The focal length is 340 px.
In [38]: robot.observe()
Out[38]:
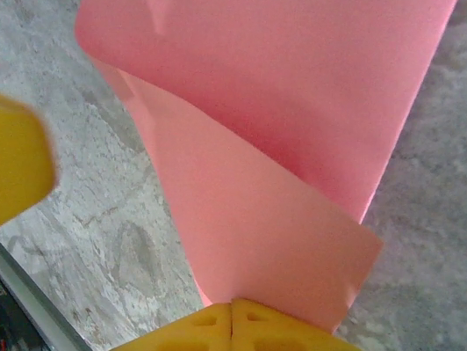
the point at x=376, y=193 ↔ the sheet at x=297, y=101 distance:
2.3 cm.
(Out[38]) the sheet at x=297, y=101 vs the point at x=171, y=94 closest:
The sheet at x=297, y=101.
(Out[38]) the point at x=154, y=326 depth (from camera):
12.8 cm.
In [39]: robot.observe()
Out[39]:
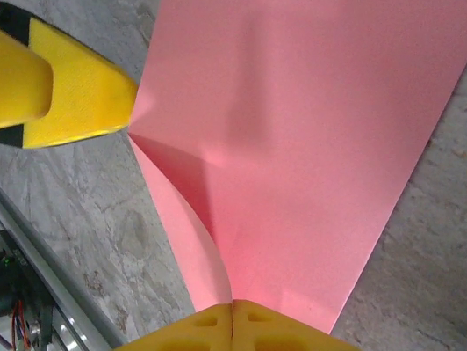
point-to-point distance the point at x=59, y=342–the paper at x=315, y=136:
33.2 cm.
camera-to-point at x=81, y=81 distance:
14.7 cm.
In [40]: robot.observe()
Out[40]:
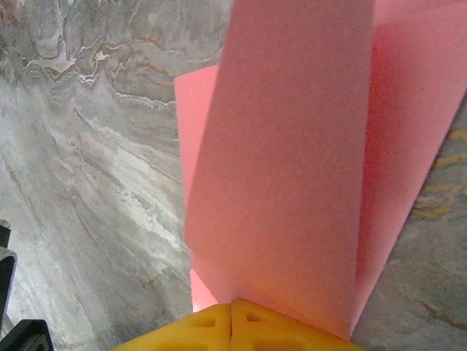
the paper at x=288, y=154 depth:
6.7 cm.
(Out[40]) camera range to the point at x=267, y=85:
6.8 cm.
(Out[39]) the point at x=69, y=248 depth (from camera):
28.3 cm.
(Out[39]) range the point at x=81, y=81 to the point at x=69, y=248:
18.5 cm.
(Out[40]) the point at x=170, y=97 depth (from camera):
10.5 cm.
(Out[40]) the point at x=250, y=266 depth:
8.1 cm.
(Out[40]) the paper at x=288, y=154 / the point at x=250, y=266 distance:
3.0 cm.
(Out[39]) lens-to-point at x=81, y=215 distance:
26.3 cm.
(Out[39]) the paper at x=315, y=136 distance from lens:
11.1 cm.
